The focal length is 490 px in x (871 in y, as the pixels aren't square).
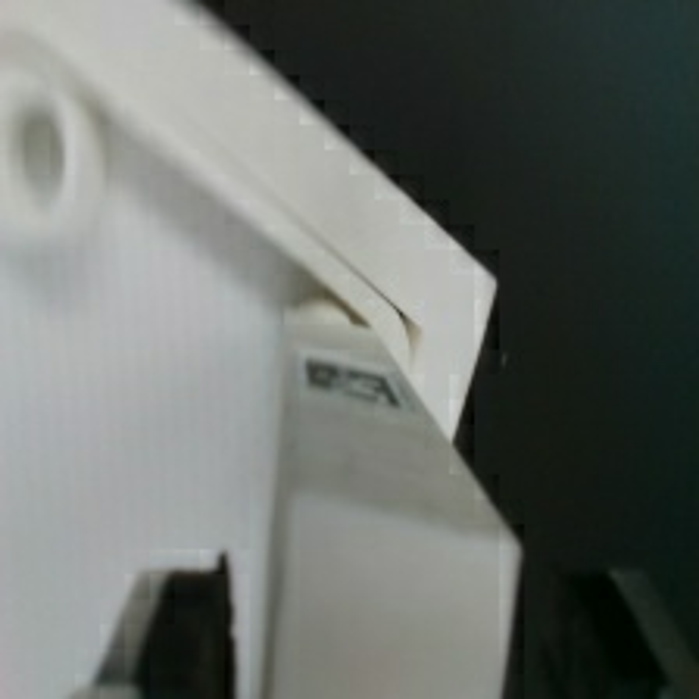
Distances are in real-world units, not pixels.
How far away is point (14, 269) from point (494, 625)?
0.595 ft

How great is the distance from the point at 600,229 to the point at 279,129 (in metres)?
0.136

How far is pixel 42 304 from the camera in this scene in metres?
0.180

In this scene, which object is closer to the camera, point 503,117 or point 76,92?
point 76,92

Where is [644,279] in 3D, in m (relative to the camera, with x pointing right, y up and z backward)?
(0.123, 0.015, -0.210)

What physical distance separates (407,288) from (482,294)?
1.05 inches

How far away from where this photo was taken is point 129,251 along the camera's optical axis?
0.183m

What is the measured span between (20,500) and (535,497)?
0.203 metres

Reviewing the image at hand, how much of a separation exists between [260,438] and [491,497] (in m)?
0.097

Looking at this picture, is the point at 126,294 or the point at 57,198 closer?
the point at 57,198

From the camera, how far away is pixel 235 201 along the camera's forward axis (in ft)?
0.531

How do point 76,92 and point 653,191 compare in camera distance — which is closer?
point 76,92

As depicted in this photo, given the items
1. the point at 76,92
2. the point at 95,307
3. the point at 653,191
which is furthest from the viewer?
the point at 653,191

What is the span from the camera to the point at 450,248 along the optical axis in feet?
0.560

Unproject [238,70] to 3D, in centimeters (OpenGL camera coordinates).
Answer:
(-3.7, 4.9, -15.9)

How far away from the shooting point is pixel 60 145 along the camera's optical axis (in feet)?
0.515

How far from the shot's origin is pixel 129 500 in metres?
0.189

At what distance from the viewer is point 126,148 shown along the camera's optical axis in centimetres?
16.9

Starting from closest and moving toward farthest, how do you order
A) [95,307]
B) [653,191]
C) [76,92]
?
[76,92], [95,307], [653,191]

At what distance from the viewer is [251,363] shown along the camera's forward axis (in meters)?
0.191

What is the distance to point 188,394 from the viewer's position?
0.189m

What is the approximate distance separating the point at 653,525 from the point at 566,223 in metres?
0.087

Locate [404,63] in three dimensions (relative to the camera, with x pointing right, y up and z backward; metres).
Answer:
(0.019, 0.062, -0.193)
